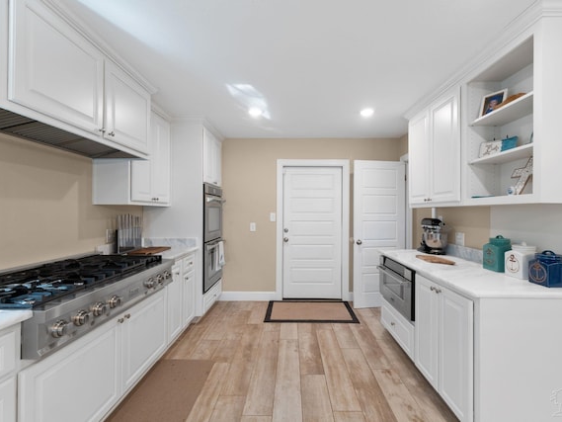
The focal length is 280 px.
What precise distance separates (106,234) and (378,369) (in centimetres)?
279

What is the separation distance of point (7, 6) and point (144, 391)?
2.43 m

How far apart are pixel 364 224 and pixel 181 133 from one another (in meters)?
2.65

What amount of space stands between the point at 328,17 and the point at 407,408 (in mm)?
2563

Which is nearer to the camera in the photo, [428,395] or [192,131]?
[428,395]

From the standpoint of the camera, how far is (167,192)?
3.23 metres

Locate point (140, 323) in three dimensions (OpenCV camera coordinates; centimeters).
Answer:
(-102, 82, 205)

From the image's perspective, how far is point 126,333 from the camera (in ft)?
6.16

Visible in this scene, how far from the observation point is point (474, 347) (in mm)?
1508

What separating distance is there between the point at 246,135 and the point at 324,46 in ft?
7.58

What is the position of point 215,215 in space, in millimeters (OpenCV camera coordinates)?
(-857, 65, 3687)

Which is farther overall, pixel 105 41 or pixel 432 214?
pixel 432 214

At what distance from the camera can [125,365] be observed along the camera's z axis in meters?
1.87

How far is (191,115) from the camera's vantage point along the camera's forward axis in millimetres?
3241

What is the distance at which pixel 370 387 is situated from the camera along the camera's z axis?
2.10 meters

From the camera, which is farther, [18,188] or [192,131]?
[192,131]

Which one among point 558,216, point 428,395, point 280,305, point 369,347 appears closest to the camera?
point 558,216

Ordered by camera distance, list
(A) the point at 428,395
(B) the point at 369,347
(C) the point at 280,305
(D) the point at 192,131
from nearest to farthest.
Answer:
(A) the point at 428,395
(B) the point at 369,347
(D) the point at 192,131
(C) the point at 280,305

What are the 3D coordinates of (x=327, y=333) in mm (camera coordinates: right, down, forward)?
(517, 1354, 3046)

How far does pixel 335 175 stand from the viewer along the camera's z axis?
414cm

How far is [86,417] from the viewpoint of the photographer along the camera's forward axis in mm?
1503

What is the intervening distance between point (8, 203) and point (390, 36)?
103 inches

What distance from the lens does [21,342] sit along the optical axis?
1.18 meters
